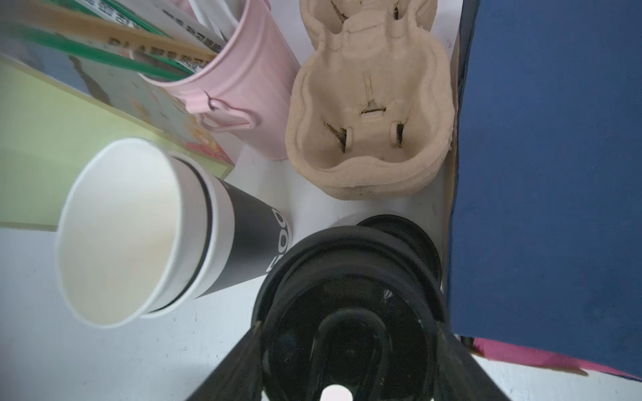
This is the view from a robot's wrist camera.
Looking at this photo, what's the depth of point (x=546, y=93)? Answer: Roughly 12.9 cm
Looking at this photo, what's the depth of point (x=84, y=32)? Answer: Roughly 9.0 cm
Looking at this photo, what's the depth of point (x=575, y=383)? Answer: Roughly 15.1 cm
